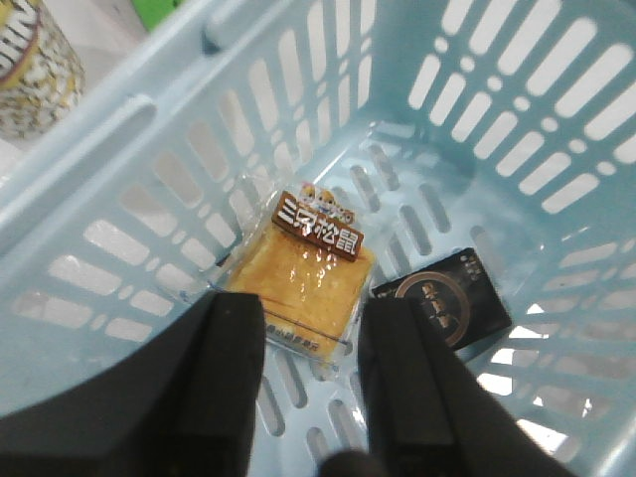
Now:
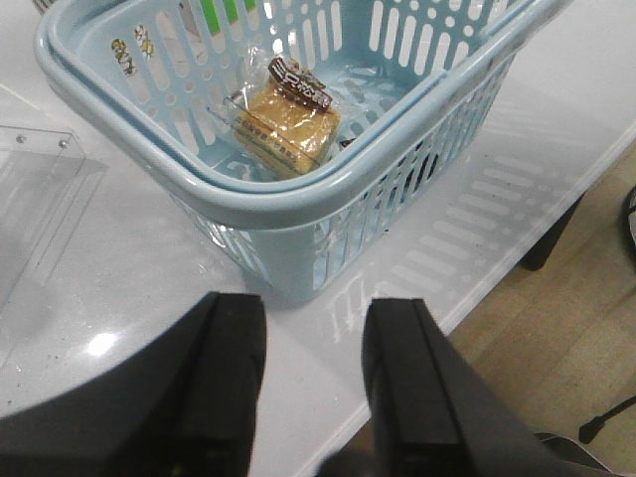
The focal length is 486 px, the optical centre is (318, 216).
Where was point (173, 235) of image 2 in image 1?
hidden
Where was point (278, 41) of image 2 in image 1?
[282, 144]
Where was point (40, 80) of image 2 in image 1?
out of view
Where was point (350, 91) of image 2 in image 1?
[377, 166]
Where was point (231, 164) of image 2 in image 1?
hidden
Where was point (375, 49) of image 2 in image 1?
[417, 107]
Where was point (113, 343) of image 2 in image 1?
out of view
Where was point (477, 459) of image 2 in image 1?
on the gripper
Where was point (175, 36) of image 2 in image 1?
[119, 232]
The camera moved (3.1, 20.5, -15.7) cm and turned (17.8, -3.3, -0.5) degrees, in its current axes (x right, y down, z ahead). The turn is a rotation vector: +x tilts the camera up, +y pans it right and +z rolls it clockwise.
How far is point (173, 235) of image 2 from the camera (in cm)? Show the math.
In image 1: hidden, so can't triangulate
Estimated depth ≈ 42.6 cm
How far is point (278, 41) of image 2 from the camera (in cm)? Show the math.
In image 1: (282, 144)
Lens distortion: small
Without the rotation = (282, 144) rotated by (-17.8, 3.3, 0.5) degrees = (310, 296)
Disparity in y = 296 - 41 = 255 px
Pixels from centre = 296 - 216 = 80 px
Depth = (focal length × move down - pixels from centre × move ahead) / disparity = (486 × 20.5 - 80 × (-15.7)) / 255 = (9963 - (-1256)) / 255 = 11219 / 255 = 44.0 cm
